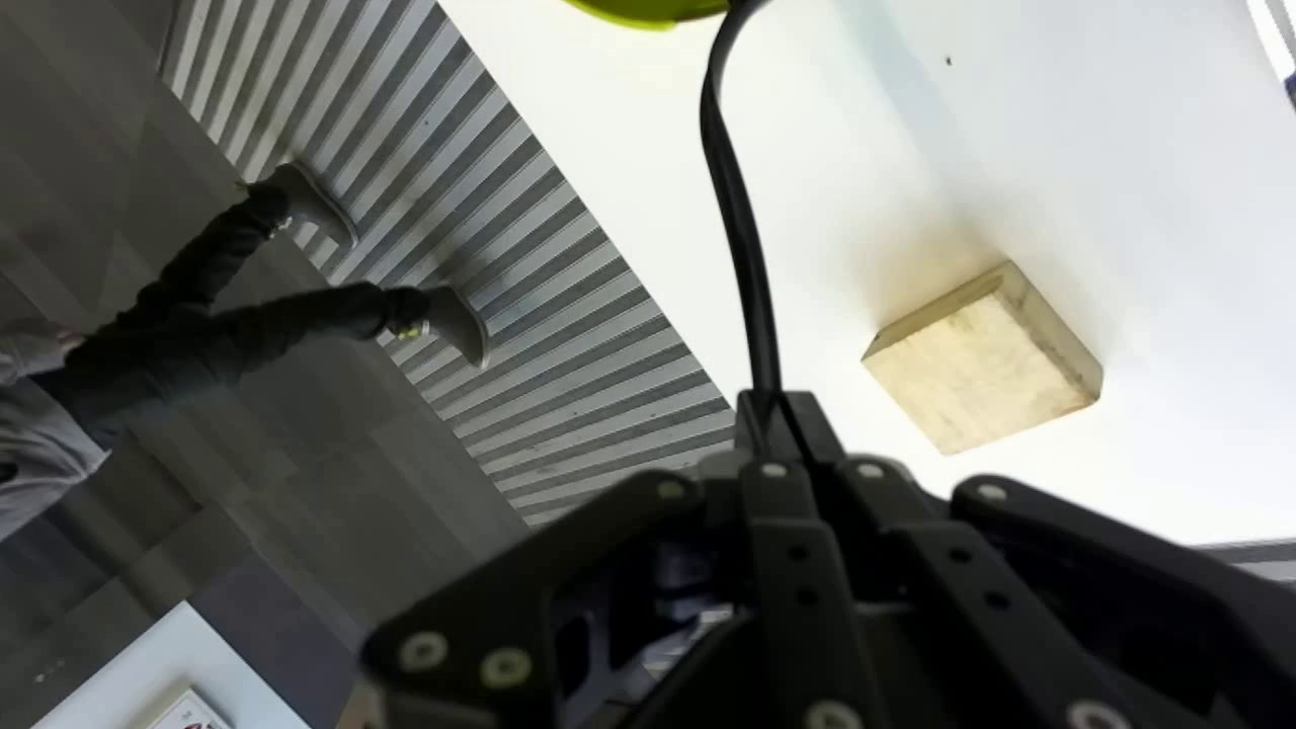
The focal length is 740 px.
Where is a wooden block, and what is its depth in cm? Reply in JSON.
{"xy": [983, 366], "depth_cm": 33.0}
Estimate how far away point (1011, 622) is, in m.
0.084
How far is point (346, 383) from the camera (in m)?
2.604
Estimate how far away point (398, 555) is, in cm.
333.5
